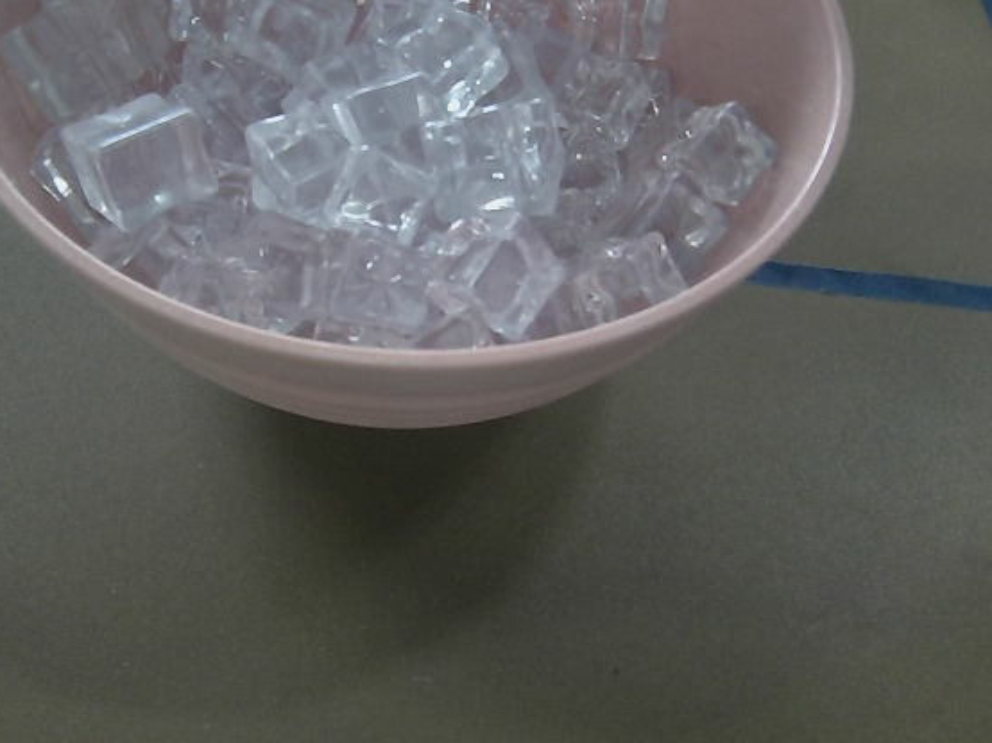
gripper opening for the ice at 138,154 (millimetres)	27
depth of the ice at 138,154 (millimetres)	177
